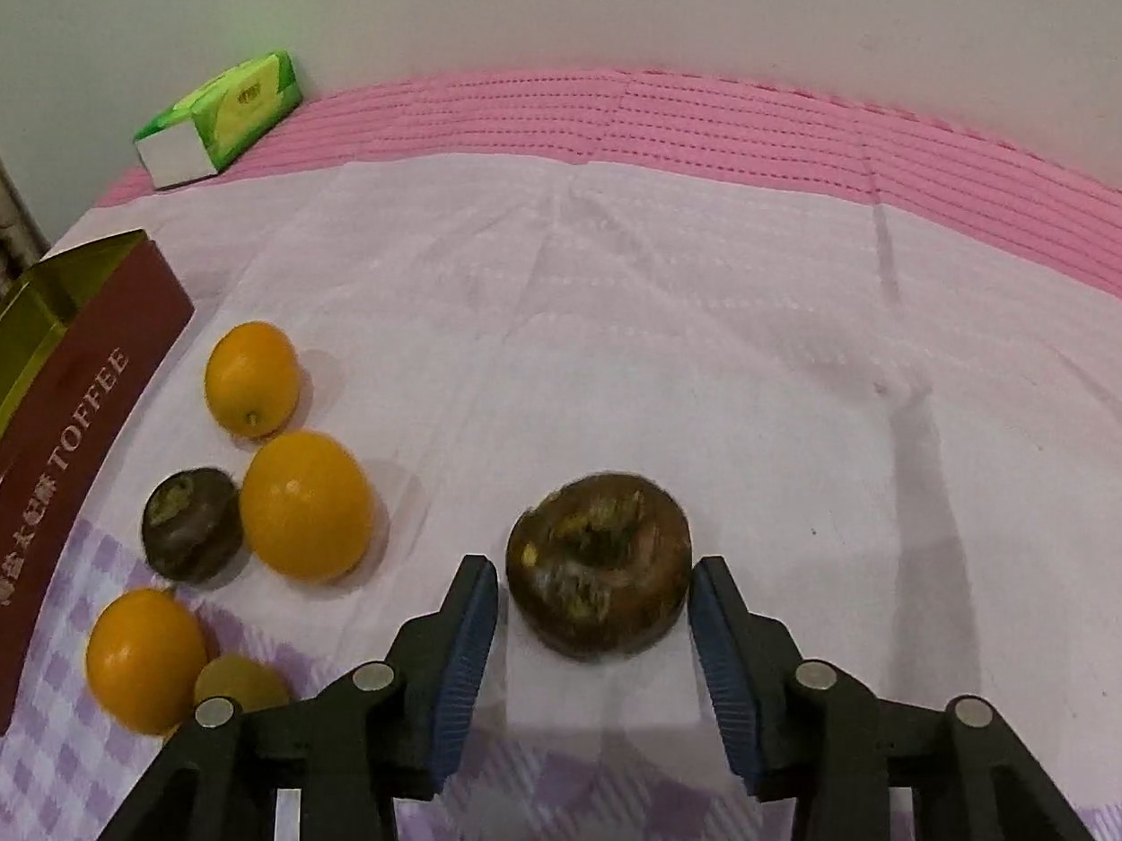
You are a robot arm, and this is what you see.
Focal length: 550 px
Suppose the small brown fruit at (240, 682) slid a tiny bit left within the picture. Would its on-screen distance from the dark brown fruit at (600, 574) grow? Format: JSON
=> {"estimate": "yes"}
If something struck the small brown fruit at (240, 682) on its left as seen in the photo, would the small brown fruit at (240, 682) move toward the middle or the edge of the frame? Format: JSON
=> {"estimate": "the middle"}
